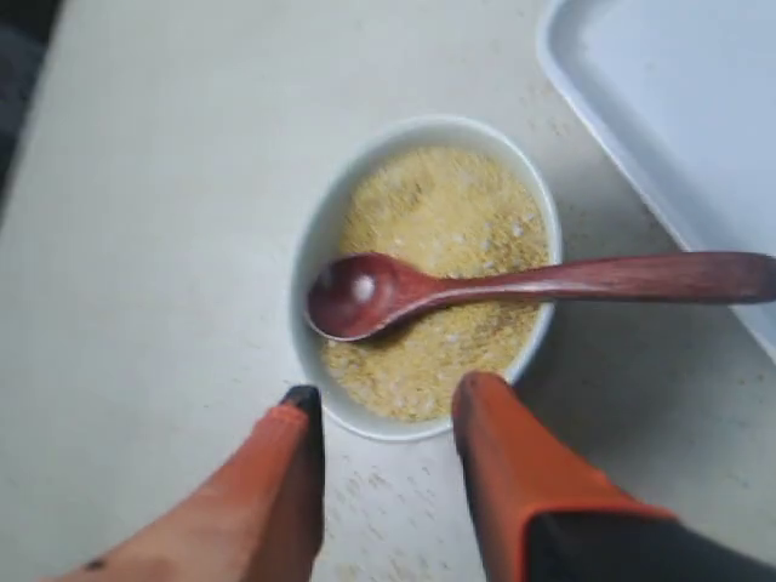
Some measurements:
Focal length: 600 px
Robot, how far forward along the gripper's axis is the dark wooden spoon from your fingertips? Give it in cm. The dark wooden spoon: 12.9 centimetres.
Which way is the tray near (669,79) from the hand, and how far along each of the hand's axes? Give it in cm. Roughly 11.5 centimetres right, 5.9 centimetres up and 15.3 centimetres forward.
